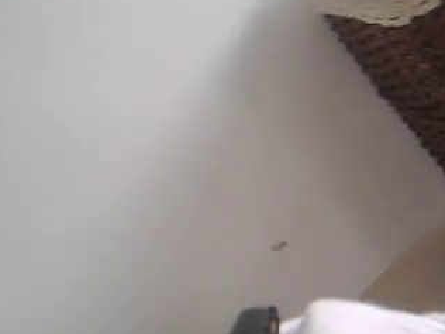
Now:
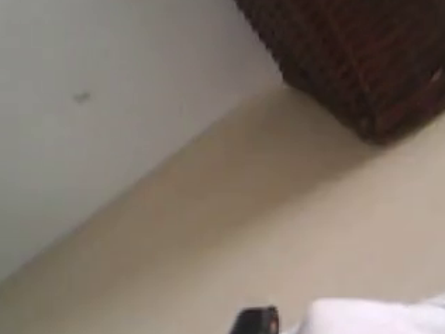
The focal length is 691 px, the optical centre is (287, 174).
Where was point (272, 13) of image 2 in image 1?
out of view
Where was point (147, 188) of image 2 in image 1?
hidden
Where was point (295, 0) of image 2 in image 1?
out of view
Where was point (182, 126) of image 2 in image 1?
[369, 260]
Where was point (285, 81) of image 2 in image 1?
out of view
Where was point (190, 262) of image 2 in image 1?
out of view
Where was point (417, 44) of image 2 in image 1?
out of view
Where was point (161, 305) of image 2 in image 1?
out of view
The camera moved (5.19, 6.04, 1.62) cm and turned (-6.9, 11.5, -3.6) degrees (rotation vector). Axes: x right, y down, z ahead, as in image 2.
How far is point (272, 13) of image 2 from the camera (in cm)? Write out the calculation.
Same point in image 1: out of view, so can't triangulate
Depth by eye: about 65.1 cm
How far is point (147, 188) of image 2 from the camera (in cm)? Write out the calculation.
Same point in image 1: hidden, so can't triangulate
Depth by eye: about 78.1 cm
